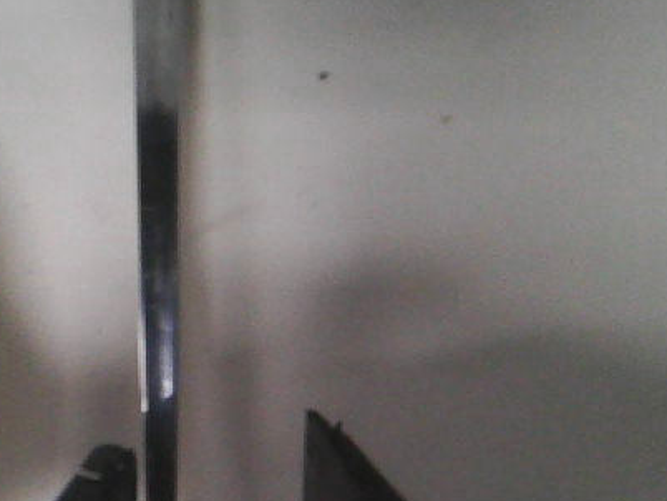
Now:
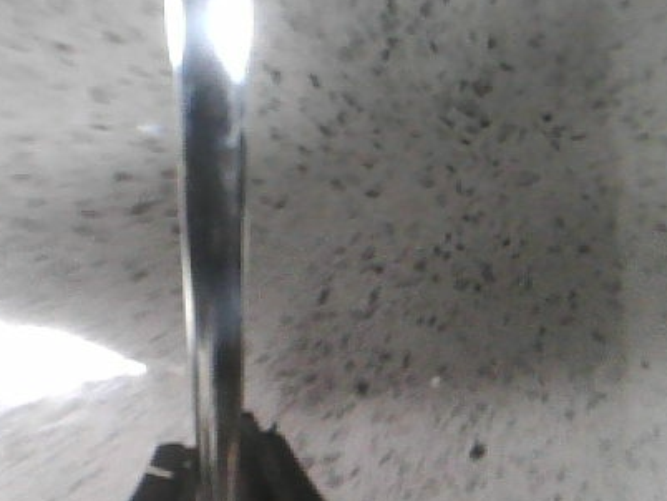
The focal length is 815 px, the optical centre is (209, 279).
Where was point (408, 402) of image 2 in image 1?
out of view
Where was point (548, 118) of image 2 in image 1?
out of view
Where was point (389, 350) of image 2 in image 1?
out of view
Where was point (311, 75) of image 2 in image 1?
out of view
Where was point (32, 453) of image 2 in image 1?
out of view
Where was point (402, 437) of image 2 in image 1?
out of view
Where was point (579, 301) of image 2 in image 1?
out of view
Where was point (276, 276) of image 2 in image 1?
out of view
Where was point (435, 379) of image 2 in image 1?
out of view
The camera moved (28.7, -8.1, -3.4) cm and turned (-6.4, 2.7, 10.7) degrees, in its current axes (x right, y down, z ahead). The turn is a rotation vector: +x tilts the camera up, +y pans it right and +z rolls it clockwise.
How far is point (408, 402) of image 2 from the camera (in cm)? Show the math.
Same point in image 1: out of view, so can't triangulate
Depth by eye: about 16.4 cm
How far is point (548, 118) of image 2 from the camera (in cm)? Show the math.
Same point in image 1: out of view, so can't triangulate
Depth by eye: about 15.1 cm
